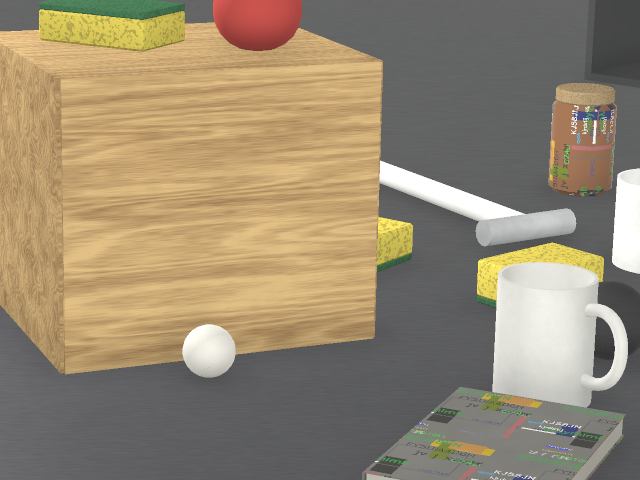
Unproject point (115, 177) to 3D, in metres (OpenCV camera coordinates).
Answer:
(-0.163, -0.050, 1.504)

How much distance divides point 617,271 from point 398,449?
0.580 metres

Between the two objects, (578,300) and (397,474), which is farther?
(578,300)

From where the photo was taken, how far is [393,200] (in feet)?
6.934

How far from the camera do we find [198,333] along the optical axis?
151.4cm

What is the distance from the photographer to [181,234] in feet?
5.051

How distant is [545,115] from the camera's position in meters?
2.597

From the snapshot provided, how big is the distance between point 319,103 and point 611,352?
31.8 cm

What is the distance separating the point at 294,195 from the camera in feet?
5.156

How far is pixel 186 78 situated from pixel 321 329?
0.255 m

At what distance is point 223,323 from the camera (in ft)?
5.167

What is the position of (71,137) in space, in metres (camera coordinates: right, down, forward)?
(-0.195, -0.080, 1.481)

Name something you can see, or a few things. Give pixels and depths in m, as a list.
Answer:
- jar [582, 139]: 2.127 m
- ball [209, 351]: 1.506 m

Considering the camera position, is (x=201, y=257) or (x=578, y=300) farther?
(x=201, y=257)

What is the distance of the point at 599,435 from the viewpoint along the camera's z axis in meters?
1.374

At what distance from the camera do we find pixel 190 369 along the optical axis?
59.90 inches

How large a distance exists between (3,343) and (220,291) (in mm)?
194

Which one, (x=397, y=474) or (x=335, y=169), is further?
(x=335, y=169)
